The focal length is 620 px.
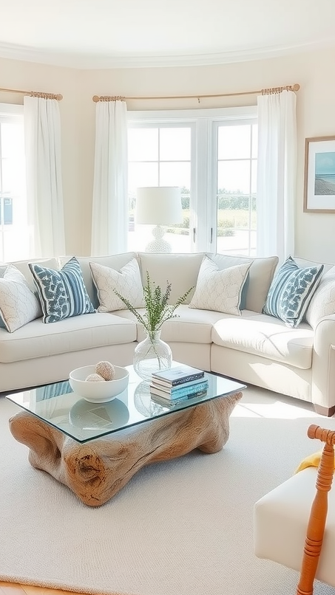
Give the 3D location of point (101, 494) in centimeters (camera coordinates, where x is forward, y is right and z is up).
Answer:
(276, -29, -87)

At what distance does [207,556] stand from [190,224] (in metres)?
4.00

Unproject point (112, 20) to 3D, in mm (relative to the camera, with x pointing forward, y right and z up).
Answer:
(4605, -415, 2076)

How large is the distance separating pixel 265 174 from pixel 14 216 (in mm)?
2338

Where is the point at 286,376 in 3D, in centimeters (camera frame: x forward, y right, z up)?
(412, 79, -52)

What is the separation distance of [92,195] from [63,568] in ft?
14.1

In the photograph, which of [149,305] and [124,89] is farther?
[124,89]

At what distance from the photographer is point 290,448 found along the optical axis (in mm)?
3436

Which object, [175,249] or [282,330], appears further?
[175,249]

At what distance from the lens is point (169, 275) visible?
5248 millimetres

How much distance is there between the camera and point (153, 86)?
5915mm

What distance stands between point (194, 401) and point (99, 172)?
348cm

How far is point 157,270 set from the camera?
17.3ft

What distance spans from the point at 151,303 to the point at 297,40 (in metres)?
3.12

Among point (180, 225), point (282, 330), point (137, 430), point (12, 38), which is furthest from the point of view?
point (180, 225)

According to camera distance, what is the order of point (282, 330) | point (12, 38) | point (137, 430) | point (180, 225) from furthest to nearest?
point (180, 225) → point (12, 38) → point (282, 330) → point (137, 430)

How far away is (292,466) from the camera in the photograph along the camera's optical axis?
3.21 m

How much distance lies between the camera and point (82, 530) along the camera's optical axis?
2584 mm

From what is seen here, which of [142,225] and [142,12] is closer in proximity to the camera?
[142,12]

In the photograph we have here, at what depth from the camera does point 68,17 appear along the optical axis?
453 cm

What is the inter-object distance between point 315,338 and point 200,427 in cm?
116

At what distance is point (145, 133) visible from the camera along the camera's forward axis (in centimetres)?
606

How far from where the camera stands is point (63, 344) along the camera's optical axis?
14.1 ft
